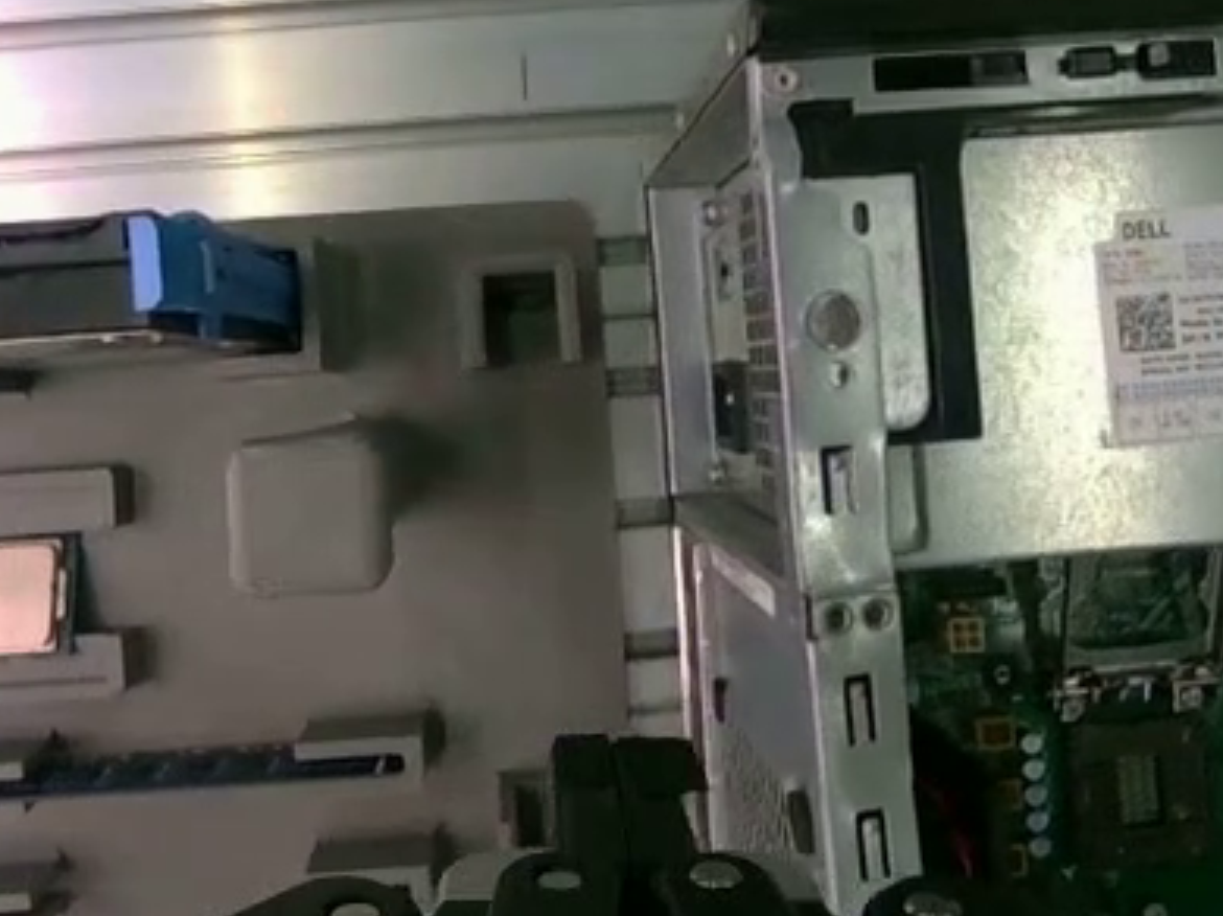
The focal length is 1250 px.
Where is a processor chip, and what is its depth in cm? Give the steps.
Location: (10, 585)
Endpoints: (7, 541), (7, 654)
Apparent size = 654 − 541 = 113 px
Real size ≈ 3.2 cm
Depth = focal length × real size / apparent size = 1250 × 3.2 / 113 = 35.4 cm
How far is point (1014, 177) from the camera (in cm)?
22.2
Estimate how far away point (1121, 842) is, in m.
0.358
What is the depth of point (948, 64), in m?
0.214
